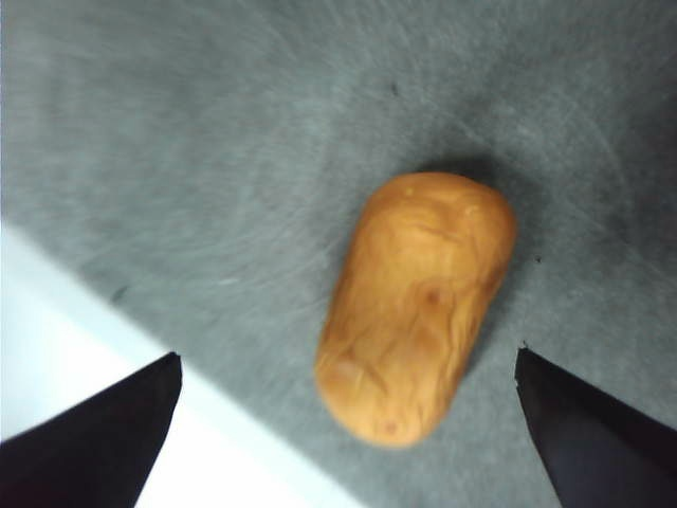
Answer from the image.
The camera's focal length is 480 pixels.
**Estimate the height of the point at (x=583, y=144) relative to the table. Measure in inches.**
About 0.0 in.

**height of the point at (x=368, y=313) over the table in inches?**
About 1.9 in.

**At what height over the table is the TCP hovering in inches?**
About 2.5 in.

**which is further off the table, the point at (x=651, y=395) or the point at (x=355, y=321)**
The point at (x=355, y=321).

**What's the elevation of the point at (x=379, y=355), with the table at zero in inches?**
About 2.0 in.

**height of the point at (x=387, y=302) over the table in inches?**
About 1.9 in.

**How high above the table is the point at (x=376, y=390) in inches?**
About 1.9 in.

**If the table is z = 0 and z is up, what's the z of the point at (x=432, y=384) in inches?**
About 2.0 in.

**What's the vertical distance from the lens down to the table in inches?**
About 7.0 in.

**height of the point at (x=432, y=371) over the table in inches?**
About 2.0 in.

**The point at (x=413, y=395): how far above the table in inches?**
About 1.9 in.

